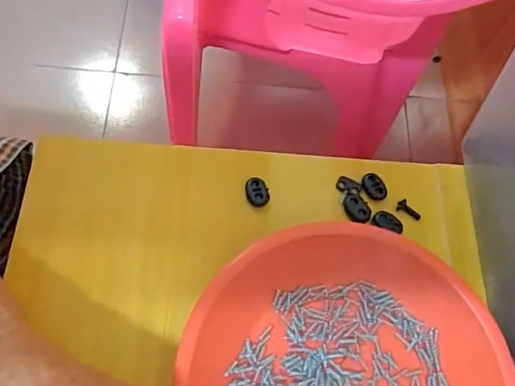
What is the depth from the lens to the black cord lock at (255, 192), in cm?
34.5
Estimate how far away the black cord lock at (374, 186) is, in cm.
35.5
